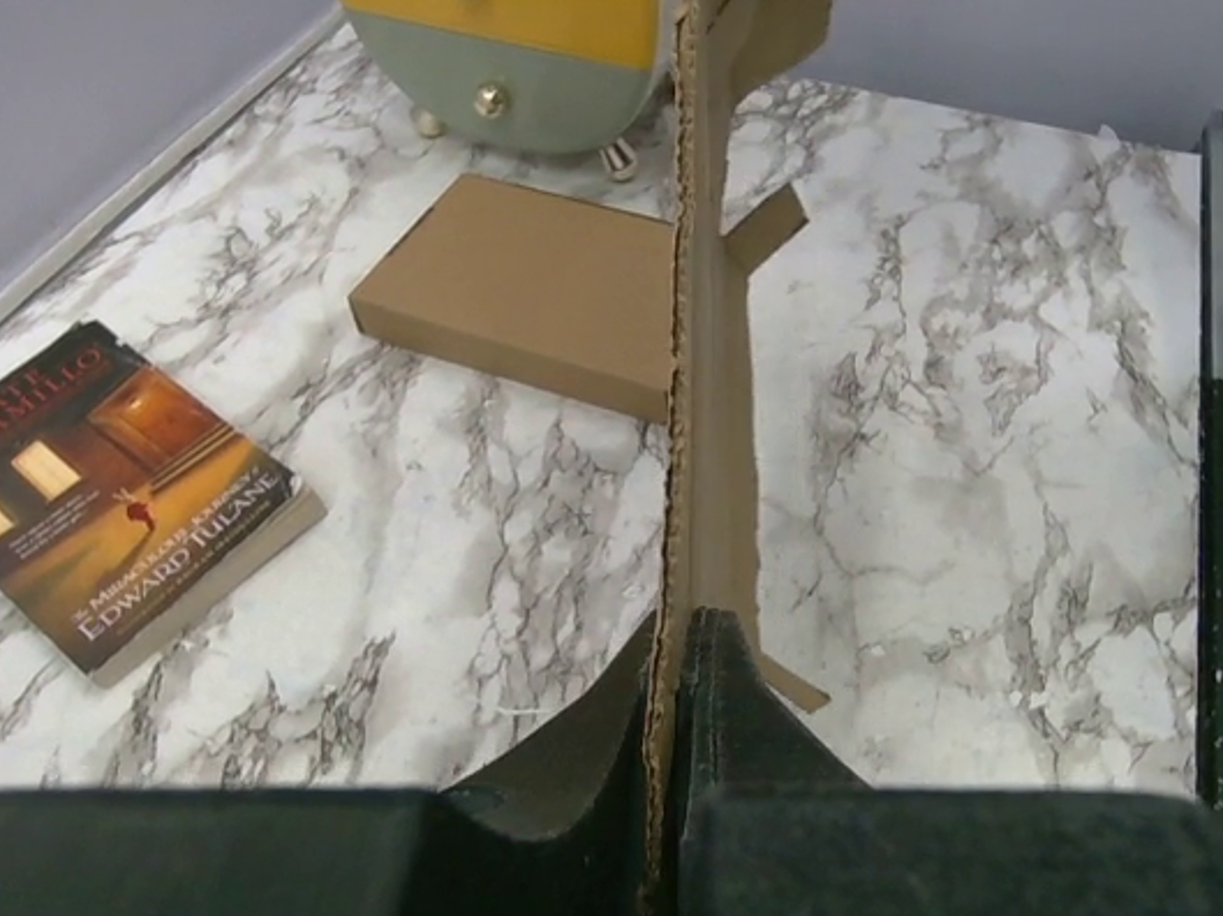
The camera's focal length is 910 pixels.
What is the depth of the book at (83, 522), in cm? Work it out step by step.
Actual span ~ 12.8 cm
Edges: (10, 596), (203, 403)
Apparent span = sqrt((203 - 10)**2 + (596 - 403)**2) = 273 px
Distance from the camera = focal length * actual span / apparent span = 910 * 12.8 / 273 = 42.7 cm
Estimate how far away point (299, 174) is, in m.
0.64
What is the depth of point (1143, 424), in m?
0.53
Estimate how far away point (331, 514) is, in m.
0.47
